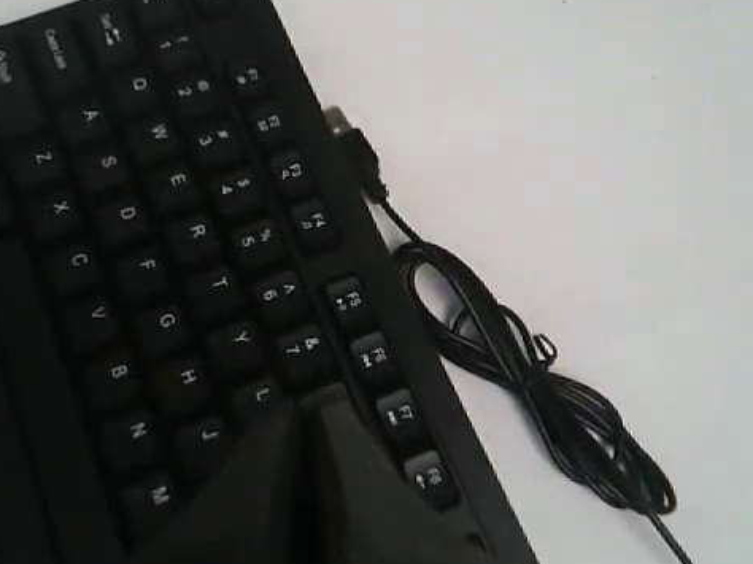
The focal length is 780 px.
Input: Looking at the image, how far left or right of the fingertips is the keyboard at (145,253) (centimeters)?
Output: left 4.7 centimeters
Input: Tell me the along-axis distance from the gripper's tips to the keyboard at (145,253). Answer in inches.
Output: roughly 5.2 inches
